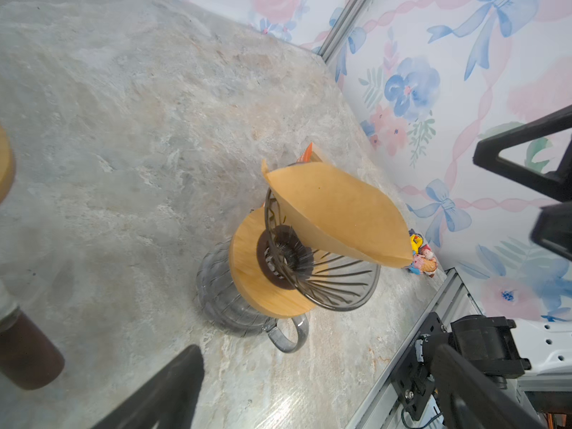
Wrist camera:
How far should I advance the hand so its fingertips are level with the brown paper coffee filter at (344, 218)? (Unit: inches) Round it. Around 3 inches.
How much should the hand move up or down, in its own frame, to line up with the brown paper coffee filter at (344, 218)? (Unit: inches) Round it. Up: 1 inch.
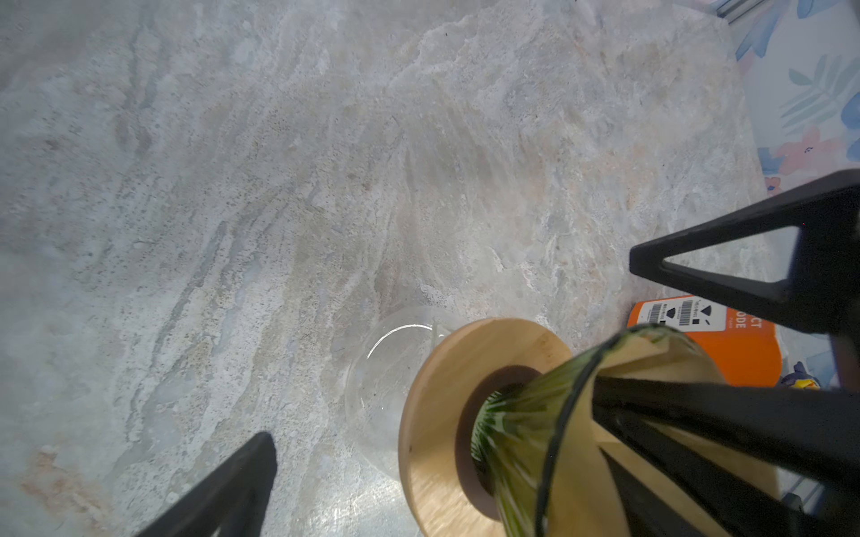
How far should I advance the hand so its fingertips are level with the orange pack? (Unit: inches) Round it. Around 6 inches.
